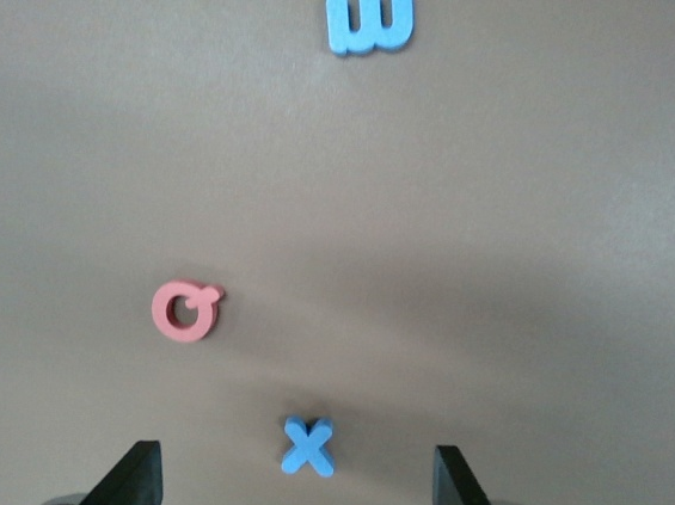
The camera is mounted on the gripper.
| required lateral move for the small blue foam letter @ (373,35) | right |
| forward gap from the gripper tips along the gripper's pointing direction to the small blue foam letter @ (373,35) | 5cm |
